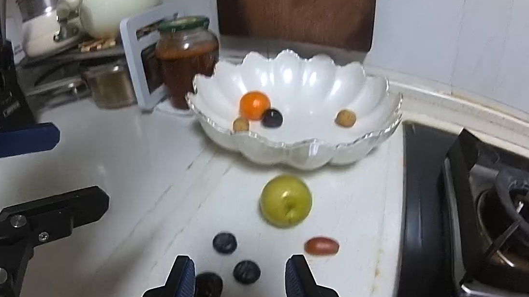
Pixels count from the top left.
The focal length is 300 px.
Q1. If the wrinkled dark fruit @ [208, 288] were shoved sideways into the oval red date, which side of the wrinkled dark fruit @ [208, 288] would take the hit, right or left, as the camera sees it?
A1. right

Q2. If the camera were centred on the oval red date and should pan to centre the wrinkled dark fruit @ [208, 288], which pan direction would be an error, left or right?
A2. right

Q3. Would an on-camera flash light the round orange fruit @ [254, 104] less strongly than the smooth green apple?
A3. yes

